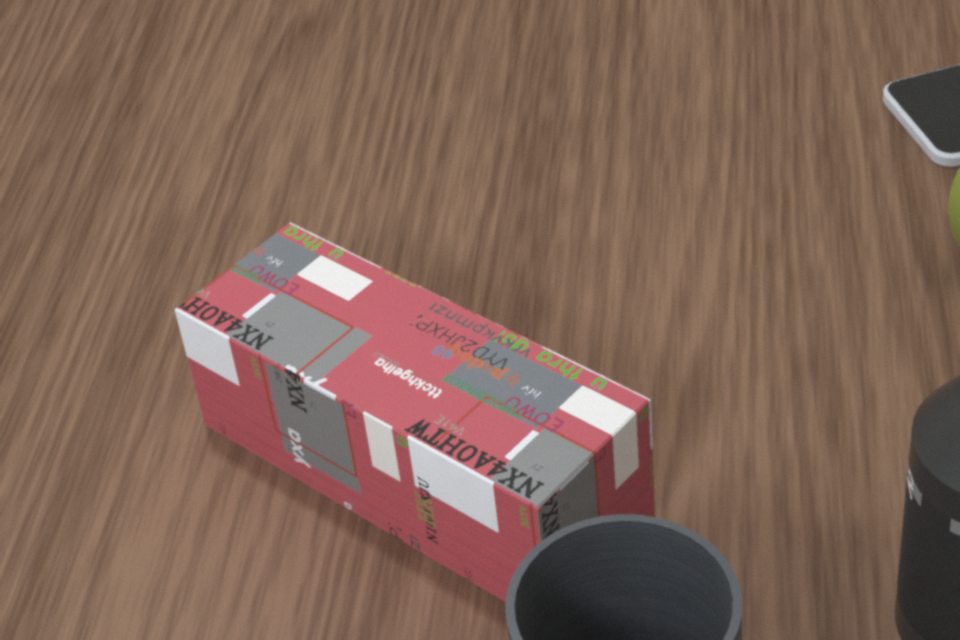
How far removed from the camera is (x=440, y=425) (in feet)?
2.367

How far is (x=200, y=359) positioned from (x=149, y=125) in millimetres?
255

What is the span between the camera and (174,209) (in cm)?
95.6

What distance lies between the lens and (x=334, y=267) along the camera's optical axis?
0.799 m

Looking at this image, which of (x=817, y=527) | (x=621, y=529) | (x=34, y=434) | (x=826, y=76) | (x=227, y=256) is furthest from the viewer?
(x=826, y=76)

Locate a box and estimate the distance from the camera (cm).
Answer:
[412,406], 73.1 cm

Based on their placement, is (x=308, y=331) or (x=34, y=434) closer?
(x=308, y=331)

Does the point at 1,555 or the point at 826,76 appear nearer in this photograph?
the point at 1,555

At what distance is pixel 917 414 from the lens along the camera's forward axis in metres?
0.659

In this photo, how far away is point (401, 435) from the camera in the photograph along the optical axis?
0.721m

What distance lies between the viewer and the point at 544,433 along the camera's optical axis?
2.340ft

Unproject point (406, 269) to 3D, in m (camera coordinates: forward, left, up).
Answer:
(0.904, 0.036, 0.024)

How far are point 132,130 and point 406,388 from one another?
1.124 feet

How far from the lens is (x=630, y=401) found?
722mm

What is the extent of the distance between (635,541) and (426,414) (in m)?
0.124

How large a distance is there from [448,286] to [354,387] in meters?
0.160

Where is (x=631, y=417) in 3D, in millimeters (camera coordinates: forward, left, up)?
(716, -58, -37)

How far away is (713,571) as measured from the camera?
61.8 centimetres
